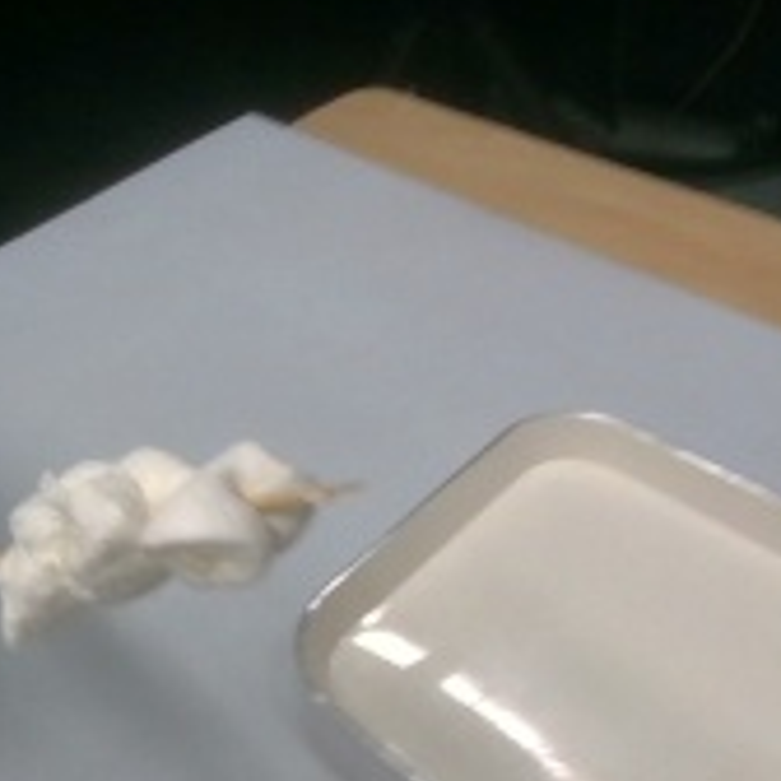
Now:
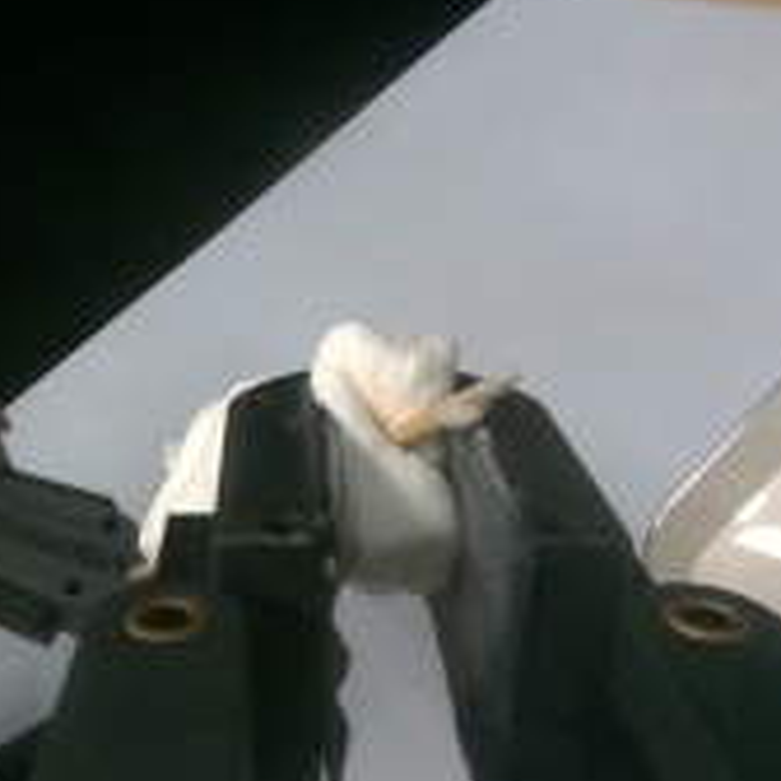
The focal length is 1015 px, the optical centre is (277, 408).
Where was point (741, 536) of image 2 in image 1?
[363, 638]
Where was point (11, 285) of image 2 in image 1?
out of view
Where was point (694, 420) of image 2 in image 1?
[345, 529]
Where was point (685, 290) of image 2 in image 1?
[351, 417]
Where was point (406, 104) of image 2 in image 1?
[133, 201]
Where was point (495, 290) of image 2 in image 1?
[191, 388]
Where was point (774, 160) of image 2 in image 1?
[434, 321]
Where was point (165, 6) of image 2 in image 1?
out of view
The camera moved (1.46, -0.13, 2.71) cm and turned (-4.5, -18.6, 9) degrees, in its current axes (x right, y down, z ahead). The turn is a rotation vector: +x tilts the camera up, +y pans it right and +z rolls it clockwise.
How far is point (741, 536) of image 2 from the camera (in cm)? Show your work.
Same point in image 1: (363, 638)
Lens distortion: small
With the camera's turn undone = (363, 638) rotated by (4.5, 18.6, -9) degrees = (745, 527)
Shift in y = 527 - 536 = -9 px, too small to triangulate
Estimated depth ~ 27.9 cm
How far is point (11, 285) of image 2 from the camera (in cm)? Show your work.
Same point in image 1: out of view, so can't triangulate
Estimated depth ~ 99.5 cm
